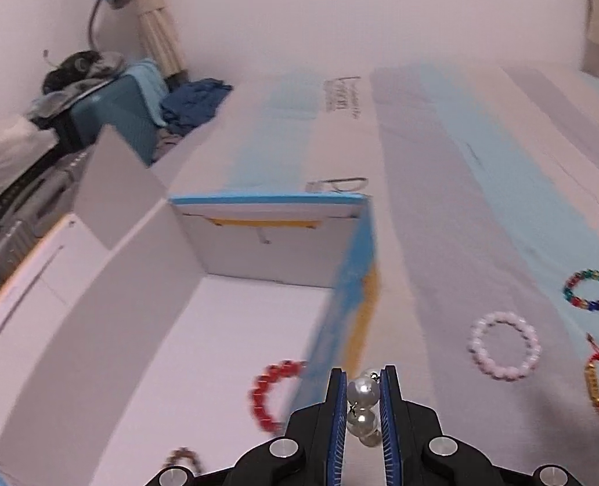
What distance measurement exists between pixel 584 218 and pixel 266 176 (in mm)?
547

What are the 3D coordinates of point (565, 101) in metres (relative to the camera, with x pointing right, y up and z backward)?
(0.720, 0.444, -0.751)

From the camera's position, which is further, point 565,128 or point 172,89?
point 172,89

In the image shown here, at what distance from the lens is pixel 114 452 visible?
27.7 centimetres

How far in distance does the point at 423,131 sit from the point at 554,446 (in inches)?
25.70

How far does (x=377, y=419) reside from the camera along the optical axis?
10.8 centimetres

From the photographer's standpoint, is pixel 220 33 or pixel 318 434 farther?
pixel 220 33

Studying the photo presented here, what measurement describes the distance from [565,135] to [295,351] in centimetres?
75.5

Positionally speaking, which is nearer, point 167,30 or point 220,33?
point 167,30

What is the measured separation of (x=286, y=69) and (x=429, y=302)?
1.034 metres

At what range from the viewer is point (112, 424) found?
297 millimetres

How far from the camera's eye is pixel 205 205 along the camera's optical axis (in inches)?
14.39

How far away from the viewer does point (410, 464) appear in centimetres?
6.6

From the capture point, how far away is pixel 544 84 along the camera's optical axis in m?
0.840

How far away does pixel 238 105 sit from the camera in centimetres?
101.9

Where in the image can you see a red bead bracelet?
(272,394)

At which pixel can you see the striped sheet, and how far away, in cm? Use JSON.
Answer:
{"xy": [481, 159], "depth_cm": 57.2}

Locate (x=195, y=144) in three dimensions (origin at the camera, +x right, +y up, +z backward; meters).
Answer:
(-0.284, 0.268, -0.907)

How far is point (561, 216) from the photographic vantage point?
410mm
